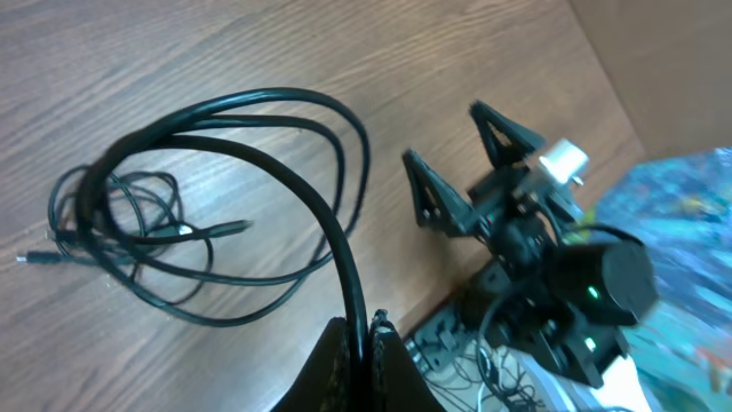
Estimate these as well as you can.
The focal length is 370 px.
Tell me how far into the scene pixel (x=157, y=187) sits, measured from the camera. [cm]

43

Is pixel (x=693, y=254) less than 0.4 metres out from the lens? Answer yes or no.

no

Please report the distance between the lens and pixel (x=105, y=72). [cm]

43

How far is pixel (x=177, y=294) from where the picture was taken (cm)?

43

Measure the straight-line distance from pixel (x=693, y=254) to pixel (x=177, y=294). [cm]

105

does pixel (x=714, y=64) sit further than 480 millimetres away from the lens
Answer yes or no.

yes

